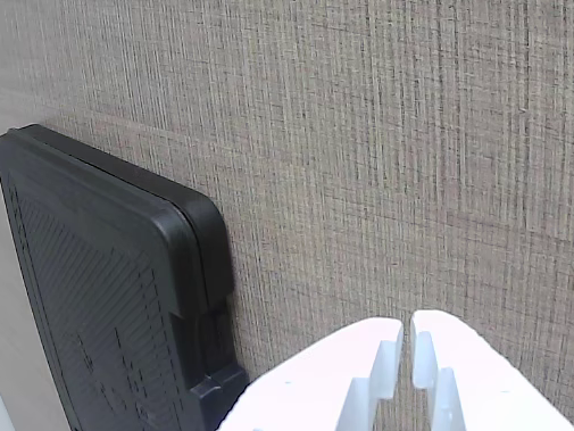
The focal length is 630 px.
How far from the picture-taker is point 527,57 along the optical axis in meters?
0.094

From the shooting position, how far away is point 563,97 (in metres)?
0.093

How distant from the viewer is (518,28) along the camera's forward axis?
9.3 centimetres

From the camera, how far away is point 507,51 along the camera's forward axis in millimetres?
96

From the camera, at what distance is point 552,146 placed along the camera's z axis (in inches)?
3.82
